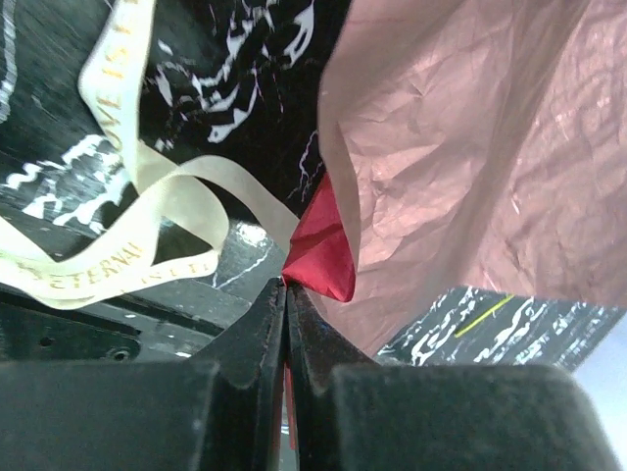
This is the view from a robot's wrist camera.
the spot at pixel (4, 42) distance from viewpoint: 143mm
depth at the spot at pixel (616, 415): 728mm
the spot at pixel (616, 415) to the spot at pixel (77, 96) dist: 900mm
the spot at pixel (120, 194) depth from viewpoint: 191mm
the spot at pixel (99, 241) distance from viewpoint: 193mm
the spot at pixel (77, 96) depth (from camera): 163mm
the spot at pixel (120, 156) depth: 183mm
